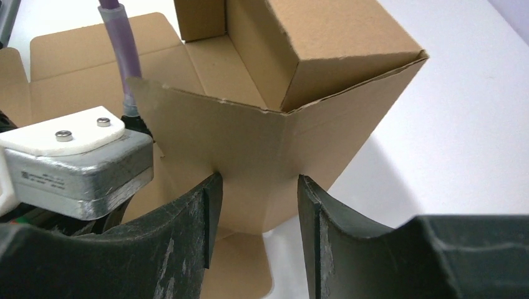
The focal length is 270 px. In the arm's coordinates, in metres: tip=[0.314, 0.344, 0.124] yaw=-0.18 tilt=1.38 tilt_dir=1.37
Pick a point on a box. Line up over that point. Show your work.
Box: pixel (267, 98)
Going straight down, the gripper lands at: (259, 182)
Gap right in the image ~ 0.011 m
Gap up in the image ~ 0.139 m
Image right, in the arm's axes = (cos(yaw), sin(yaw)) = (cos(-0.18), sin(-0.18)) = (0.984, -0.179)
Image up, in the arm's axes = (-sin(yaw), cos(yaw)) = (0.179, 0.984)
Move = gap right * image right + gap up * image up = 0.011 * (0.984, -0.179) + 0.139 * (0.179, 0.984) = (0.036, 0.135) m
Goal = tip + move = (0.314, 0.344) + (0.036, 0.135) = (0.350, 0.479) m
Length of the move = sqrt(0.036**2 + 0.135**2) = 0.140 m
Lined up before moving (within 0.02 m)? 0.140 >= 0.02, so no
